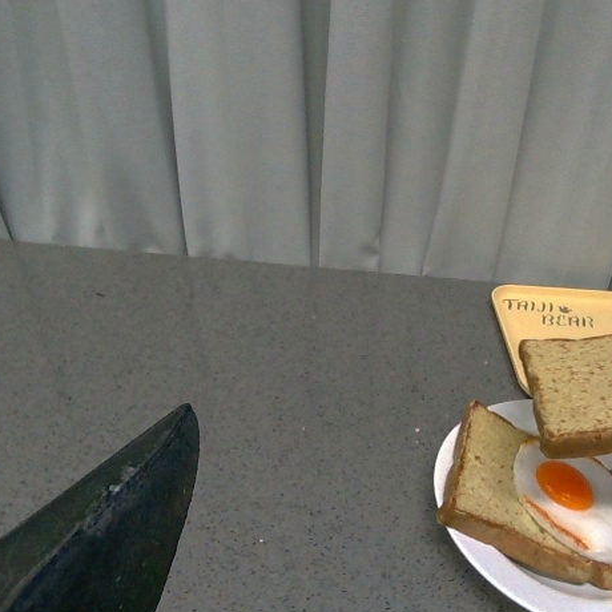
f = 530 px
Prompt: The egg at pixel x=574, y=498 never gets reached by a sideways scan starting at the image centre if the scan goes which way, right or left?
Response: left

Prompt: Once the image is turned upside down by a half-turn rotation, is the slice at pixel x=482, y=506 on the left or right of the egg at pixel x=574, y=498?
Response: right

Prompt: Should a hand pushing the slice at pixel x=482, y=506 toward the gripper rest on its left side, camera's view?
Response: no

